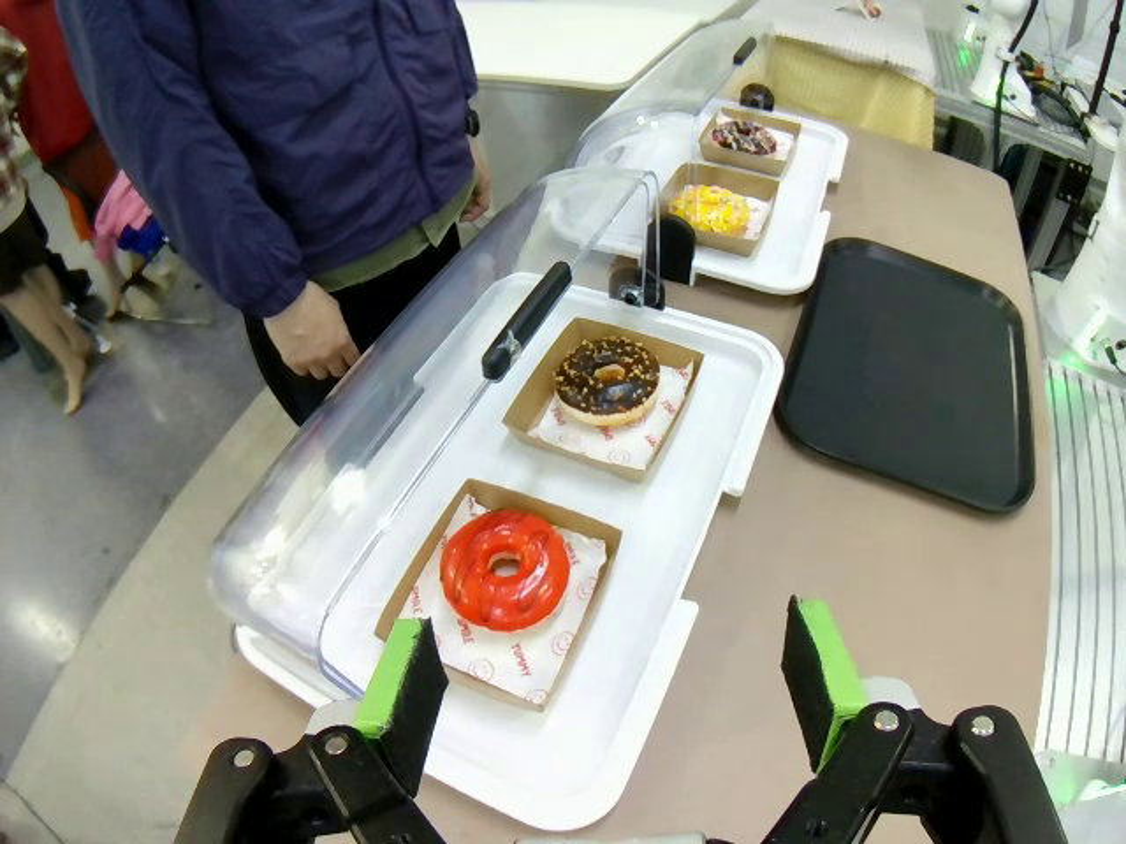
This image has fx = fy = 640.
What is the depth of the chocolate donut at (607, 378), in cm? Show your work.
Real size ≈ 9.0 cm
Edge pixels: (555, 381), (658, 381)
Size in pixels = 658 - 555 = 103 px
Depth = focal length × real size / size in pixels = 640 × 9.0 / 103 = 55.9 cm
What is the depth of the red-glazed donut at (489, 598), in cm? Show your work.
Real size ≈ 8.9 cm
Edge pixels: (442, 570), (569, 570)
Size in pixels = 569 - 442 = 127 px
Depth = focal length × real size / size in pixels = 640 × 8.9 / 127 = 44.9 cm
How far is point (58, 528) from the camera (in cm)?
163.2
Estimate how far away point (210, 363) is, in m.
2.018
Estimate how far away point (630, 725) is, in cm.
37.3
